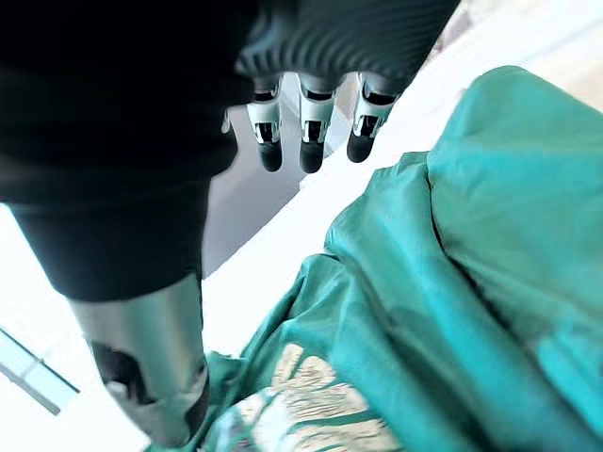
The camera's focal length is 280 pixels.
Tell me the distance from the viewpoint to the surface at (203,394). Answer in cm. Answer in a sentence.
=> From the lens, the surface at (203,394) is about 8.1cm away.
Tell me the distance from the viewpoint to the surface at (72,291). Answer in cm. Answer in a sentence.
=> From the lens, the surface at (72,291) is about 5.7cm away.
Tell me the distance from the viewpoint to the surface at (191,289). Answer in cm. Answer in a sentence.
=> From the lens, the surface at (191,289) is about 6.8cm away.
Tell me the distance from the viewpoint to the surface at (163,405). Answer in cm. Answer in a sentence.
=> From the lens, the surface at (163,405) is about 7.3cm away.
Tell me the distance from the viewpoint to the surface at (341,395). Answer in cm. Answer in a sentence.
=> From the lens, the surface at (341,395) is about 18.1cm away.
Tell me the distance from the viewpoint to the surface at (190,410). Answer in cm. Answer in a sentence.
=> From the lens, the surface at (190,410) is about 7.9cm away.
